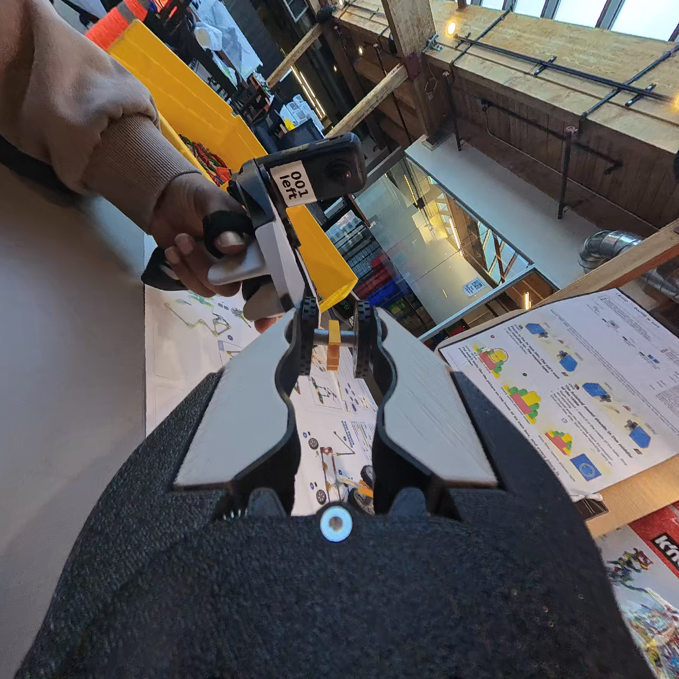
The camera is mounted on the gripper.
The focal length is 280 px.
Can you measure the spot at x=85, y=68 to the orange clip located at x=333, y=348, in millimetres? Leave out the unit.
266
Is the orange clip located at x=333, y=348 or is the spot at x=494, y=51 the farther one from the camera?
spot at x=494, y=51
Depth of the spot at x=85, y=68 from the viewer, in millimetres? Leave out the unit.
200
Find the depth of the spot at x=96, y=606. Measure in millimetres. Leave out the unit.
45
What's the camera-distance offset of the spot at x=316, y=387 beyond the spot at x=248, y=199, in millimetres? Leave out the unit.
216
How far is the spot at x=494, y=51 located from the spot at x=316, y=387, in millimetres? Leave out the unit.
5762
